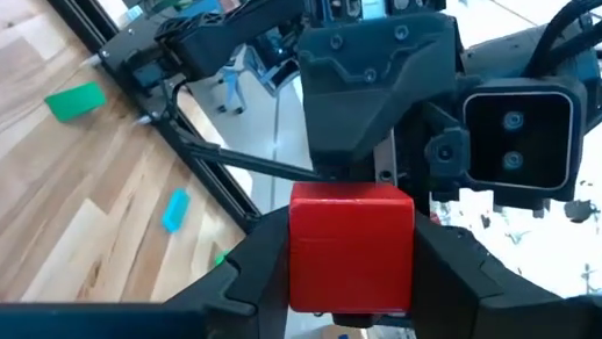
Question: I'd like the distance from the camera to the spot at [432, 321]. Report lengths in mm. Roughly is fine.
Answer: Estimated at 78 mm.

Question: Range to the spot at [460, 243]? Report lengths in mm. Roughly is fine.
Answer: Close to 83 mm.

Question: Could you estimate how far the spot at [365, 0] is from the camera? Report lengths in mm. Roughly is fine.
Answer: Somewhere near 159 mm.

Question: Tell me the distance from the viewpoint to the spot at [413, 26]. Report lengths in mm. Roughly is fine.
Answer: It's about 155 mm away.

